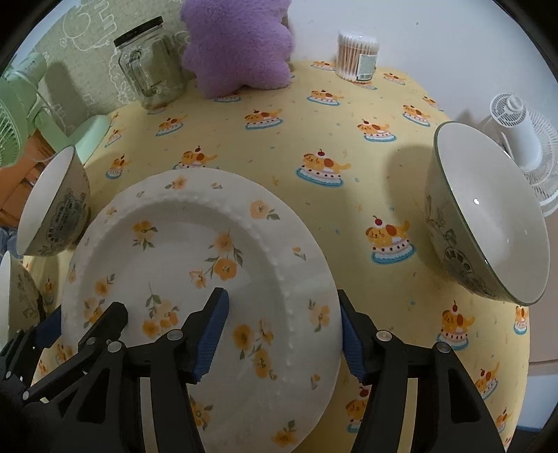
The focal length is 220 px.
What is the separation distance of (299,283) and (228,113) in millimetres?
201

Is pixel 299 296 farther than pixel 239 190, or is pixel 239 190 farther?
pixel 239 190

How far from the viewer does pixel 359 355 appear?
0.07 meters

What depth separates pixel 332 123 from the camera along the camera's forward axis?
0.611 feet

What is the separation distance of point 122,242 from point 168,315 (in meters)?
0.07

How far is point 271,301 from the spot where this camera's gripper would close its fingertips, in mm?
18

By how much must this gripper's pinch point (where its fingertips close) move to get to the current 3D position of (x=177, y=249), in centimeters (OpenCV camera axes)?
(-7.0, -2.9, 0.9)

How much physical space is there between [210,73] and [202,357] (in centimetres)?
27.3

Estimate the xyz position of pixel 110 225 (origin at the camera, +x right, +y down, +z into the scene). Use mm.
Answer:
(-124, -10, 124)

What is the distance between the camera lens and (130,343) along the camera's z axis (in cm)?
11.6

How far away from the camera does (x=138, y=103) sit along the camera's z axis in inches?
10.15

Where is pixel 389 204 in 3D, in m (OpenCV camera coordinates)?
(0.086, -0.026, 0.148)

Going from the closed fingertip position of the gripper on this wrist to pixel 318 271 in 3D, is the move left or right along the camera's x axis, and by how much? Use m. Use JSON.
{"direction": "right", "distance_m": 0.019}

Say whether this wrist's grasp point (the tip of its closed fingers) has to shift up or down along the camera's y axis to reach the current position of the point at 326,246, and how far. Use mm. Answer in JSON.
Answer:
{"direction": "up", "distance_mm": 31}

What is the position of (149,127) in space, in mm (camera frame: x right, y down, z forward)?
(-167, -146, 217)

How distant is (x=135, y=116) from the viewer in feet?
0.78

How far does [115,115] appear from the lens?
25.8 cm

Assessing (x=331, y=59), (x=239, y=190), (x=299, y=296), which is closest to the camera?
(x=299, y=296)

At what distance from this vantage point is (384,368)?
5.6 centimetres

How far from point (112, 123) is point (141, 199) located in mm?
277

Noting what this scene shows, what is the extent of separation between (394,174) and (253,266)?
13.8 cm

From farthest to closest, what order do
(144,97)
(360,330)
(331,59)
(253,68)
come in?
(331,59)
(144,97)
(253,68)
(360,330)

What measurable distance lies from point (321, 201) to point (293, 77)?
0.684 ft

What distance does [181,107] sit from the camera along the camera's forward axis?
0.23 m

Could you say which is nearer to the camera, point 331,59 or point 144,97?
point 144,97

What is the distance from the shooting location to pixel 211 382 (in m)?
0.11

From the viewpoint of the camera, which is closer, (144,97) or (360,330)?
(360,330)
